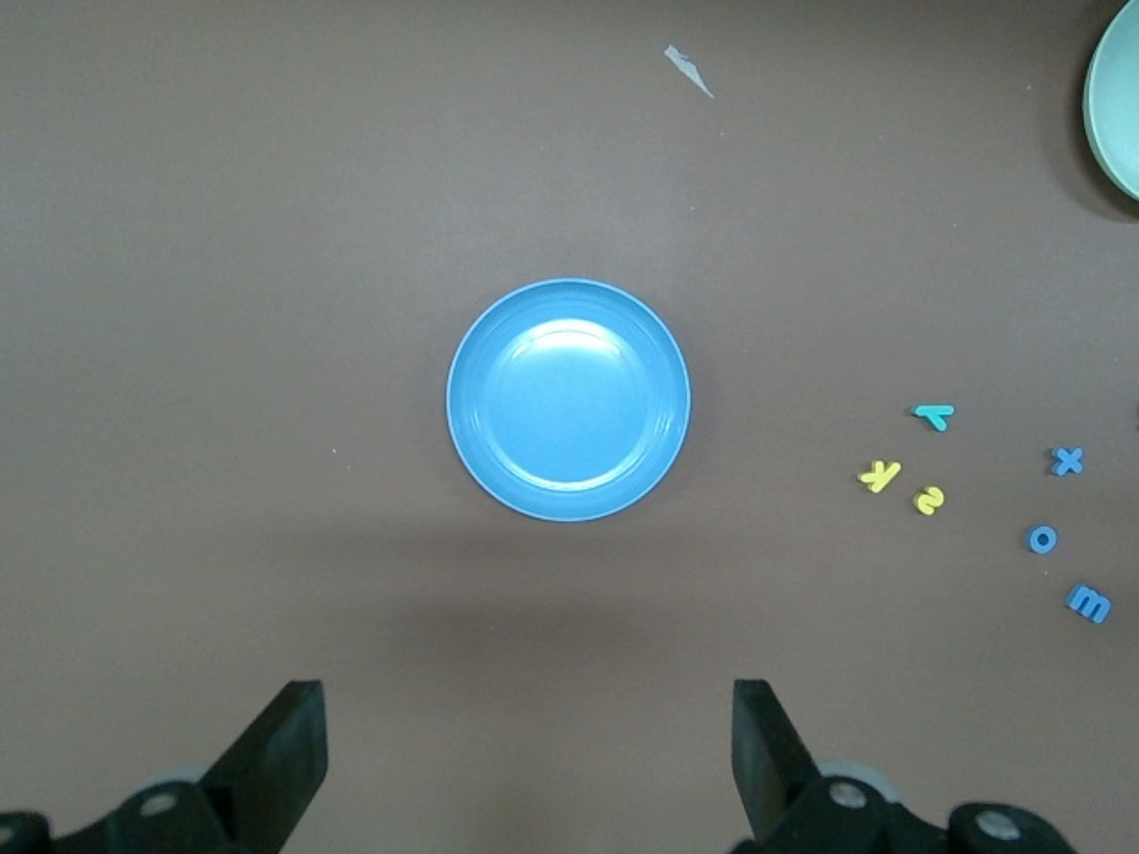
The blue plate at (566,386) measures 19.7 centimetres across.
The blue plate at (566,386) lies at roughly 57.6 centimetres from the camera.
